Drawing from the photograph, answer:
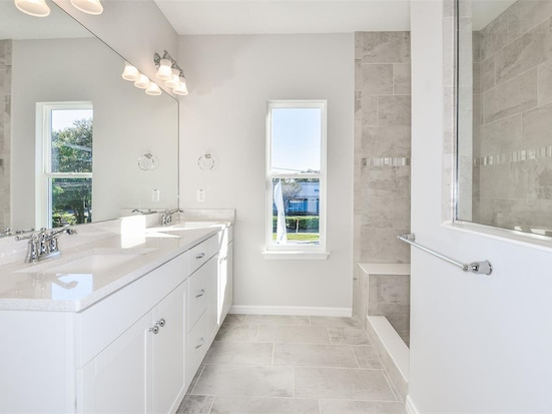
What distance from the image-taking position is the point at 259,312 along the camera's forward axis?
2907mm

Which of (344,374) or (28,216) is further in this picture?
(344,374)

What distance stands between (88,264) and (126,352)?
0.56 m

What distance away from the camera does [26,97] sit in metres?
1.29

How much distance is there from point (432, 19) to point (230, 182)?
210cm

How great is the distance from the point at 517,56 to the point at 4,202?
2448 mm

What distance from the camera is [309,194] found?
296 centimetres

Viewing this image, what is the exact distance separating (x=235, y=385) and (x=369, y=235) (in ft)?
5.84

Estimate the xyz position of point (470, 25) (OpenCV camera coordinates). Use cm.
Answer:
(84, -78, 123)

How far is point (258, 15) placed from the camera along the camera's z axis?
2597 millimetres

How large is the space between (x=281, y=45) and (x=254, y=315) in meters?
2.69

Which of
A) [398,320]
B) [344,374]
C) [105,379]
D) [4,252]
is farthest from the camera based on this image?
[398,320]

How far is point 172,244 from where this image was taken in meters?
1.60

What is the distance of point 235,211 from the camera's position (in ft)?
9.64

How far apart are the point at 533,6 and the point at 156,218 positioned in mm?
2877

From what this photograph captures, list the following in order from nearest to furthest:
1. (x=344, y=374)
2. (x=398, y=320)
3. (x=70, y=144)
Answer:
1. (x=70, y=144)
2. (x=344, y=374)
3. (x=398, y=320)

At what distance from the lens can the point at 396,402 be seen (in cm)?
167

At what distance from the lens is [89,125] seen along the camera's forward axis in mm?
1705

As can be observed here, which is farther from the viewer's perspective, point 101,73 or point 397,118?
point 397,118

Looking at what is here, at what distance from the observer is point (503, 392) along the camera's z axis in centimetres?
86

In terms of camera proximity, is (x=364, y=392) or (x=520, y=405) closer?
(x=520, y=405)

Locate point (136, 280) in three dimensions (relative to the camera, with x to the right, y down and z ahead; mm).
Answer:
(-519, 273, 1090)

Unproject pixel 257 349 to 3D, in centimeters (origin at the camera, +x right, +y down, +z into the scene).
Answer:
(-14, 109, 223)
